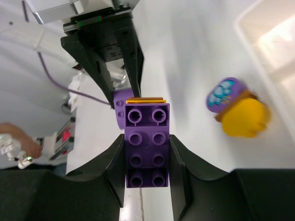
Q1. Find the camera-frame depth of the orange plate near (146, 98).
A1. Depth: 5.5 in.

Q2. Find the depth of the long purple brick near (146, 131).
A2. Depth: 4.9 in.

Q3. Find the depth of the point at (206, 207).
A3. Depth: 2.2 in.

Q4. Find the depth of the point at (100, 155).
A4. Depth: 3.8 in.

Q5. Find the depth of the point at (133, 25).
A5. Depth: 7.8 in.

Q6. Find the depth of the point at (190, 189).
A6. Depth: 2.7 in.

